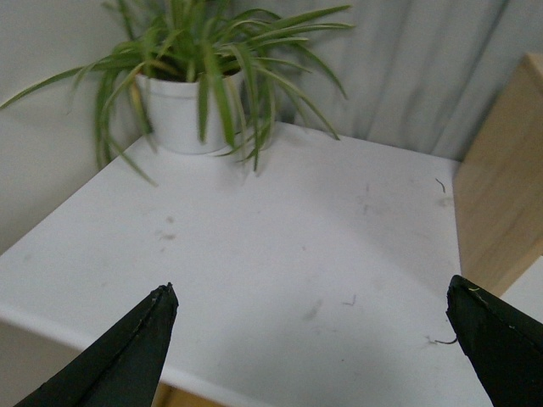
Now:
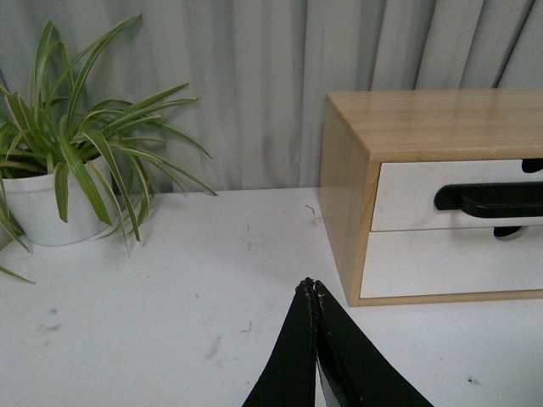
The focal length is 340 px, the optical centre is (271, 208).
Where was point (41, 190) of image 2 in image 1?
[178, 97]
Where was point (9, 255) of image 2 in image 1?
[138, 151]
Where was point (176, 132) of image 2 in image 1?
[317, 61]
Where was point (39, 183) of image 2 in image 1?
[178, 90]
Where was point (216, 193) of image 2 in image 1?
[339, 138]
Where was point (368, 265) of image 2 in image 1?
[516, 287]
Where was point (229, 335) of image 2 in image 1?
[331, 302]
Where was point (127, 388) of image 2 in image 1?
[227, 321]
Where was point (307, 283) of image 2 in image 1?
on the gripper
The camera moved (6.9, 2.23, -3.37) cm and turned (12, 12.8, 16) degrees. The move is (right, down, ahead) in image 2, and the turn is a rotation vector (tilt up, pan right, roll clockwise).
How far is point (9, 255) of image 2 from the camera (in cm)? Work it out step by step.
In image 1: (138, 151)
Lens distortion: small
With the camera's turn undone = (138, 151) rotated by (-12, -12.8, -16) degrees = (39, 275)
Disparity in x = 39 - 9 = 30 px
Pixels from centre = 39 - 271 = -232 px
Depth = (focal length * move right - pixels from centre * move ahead) / disparity = (340 * 6.9 - (-232) * (-3.37)) / 30 = (2346 - 781.84) / 30 = 1564.16 / 30 = 52.1 cm
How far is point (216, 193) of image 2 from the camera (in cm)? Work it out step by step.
In image 1: (339, 138)
Lens distortion: small
With the camera's turn undone = (339, 138) rotated by (-12, -12.8, -16) degrees = (251, 205)
Disparity in x = 251 - 216 = 35 px
Pixels from centre = 251 - 271 = -20 px
Depth = (focal length * move right - pixels from centre * move ahead) / disparity = (340 * 6.9 - (-20) * (-3.37)) / 35 = (2346 - 67.4) / 35 = 2278.6 / 35 = 65.1 cm
